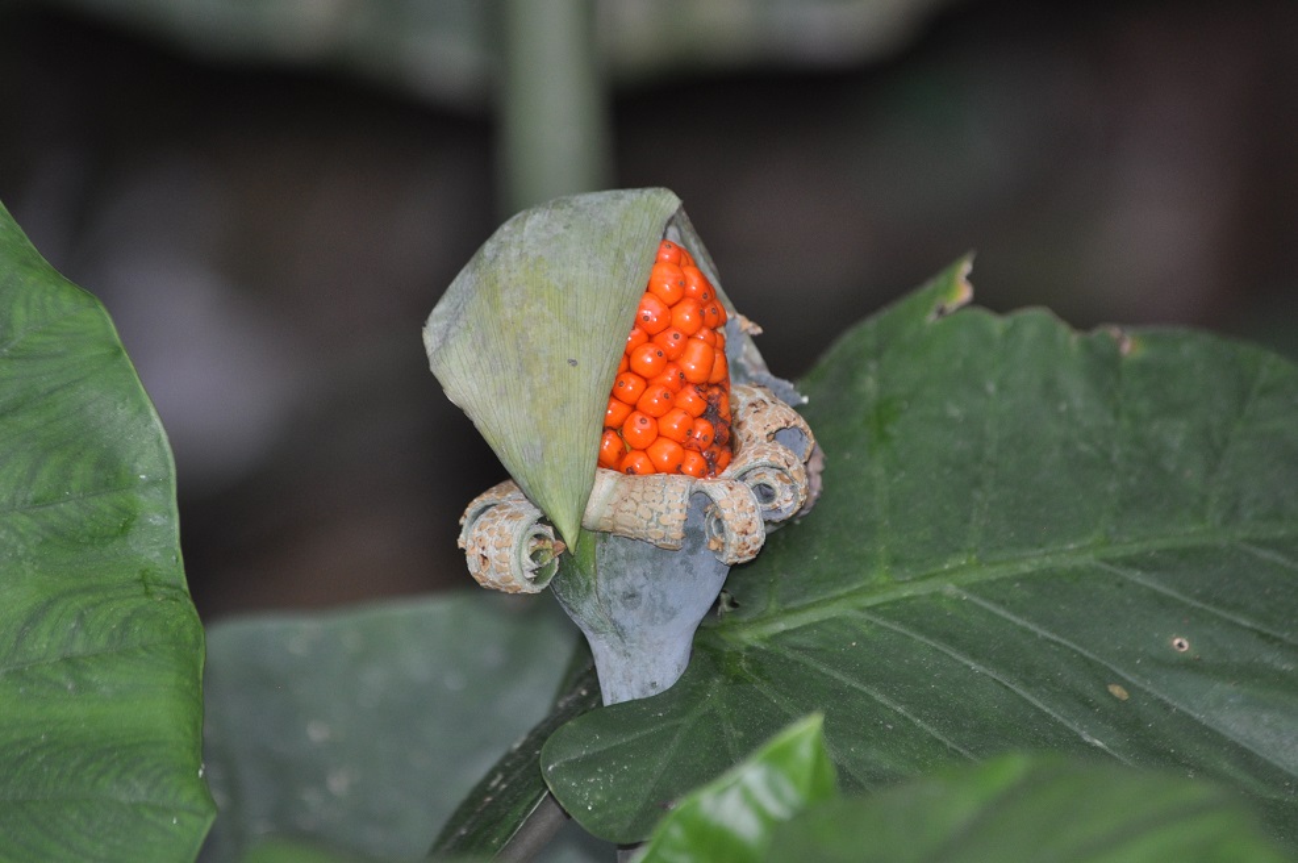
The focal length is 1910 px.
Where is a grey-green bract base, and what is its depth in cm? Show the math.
Position in the image: (641, 605)
Edge pixels: (604, 700), (696, 495)
Size in the image = √((696 − 604)² + (700 − 495)²) = 225 px
Physical size ≈ 5.0 cm
Depth = focal length × physical size / size in the image = 1910 × 5.0 / 225 = 42.4 cm
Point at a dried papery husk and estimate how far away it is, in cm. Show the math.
Position in the image: (563, 333)
Edge pixels: (497, 457), (647, 188)
Size in the image = √((647 − 497)² + (457 − 188)²) = 308 px
Physical size ≈ 6.4 cm
Depth = focal length × physical size / size in the image = 1910 × 6.4 / 308 = 39.7 cm
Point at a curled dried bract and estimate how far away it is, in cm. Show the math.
Position in the image: (509, 541)
Edge pixels: (479, 495), (539, 591)
Size in the image = √((539 − 479)² + (591 − 495)²) = 113 px
Physical size ≈ 2.4 cm
Depth = focal length × physical size / size in the image = 1910 × 2.4 / 113 = 40.6 cm
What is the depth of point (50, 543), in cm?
42.0
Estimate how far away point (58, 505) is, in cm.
42.2
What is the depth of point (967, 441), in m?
0.49
